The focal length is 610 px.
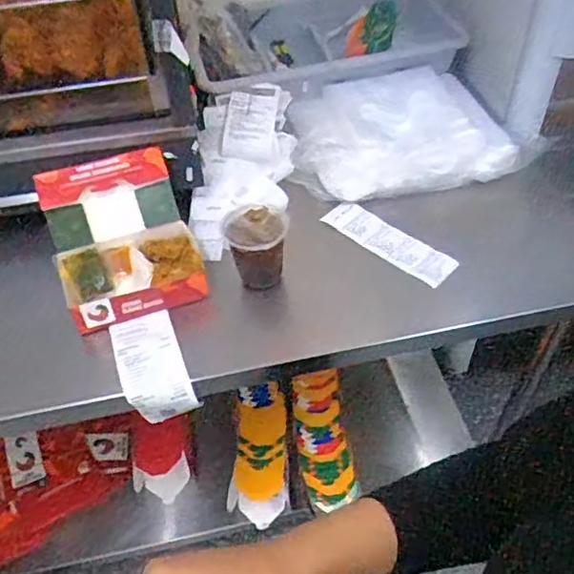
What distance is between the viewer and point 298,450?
3.895 ft

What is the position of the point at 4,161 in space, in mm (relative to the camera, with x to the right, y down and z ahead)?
(-373, -166, 805)

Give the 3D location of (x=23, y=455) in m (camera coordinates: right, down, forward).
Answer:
(-0.543, 0.346, 1.256)

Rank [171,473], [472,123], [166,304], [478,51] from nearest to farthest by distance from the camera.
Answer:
[166,304]
[472,123]
[478,51]
[171,473]

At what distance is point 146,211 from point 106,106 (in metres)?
0.147

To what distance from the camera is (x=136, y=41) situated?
74.7 cm

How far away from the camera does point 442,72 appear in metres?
1.044

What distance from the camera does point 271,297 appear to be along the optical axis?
82.4 cm

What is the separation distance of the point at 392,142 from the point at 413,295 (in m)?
0.257

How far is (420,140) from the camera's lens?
0.933 metres

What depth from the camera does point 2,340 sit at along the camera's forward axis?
0.917 m

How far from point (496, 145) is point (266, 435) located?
682 mm

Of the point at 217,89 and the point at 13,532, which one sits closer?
the point at 217,89

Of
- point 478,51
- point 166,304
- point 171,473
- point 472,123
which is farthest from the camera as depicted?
point 171,473

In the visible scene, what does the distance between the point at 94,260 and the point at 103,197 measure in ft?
0.291

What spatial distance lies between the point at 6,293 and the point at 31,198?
158 mm

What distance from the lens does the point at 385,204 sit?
900mm

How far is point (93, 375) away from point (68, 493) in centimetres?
38.3

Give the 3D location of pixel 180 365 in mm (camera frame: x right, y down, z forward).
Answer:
(-129, 96, 741)

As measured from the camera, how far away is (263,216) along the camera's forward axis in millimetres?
786

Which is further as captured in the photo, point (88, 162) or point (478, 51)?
point (478, 51)

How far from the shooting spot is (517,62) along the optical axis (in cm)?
118.3

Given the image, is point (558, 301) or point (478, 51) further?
point (478, 51)
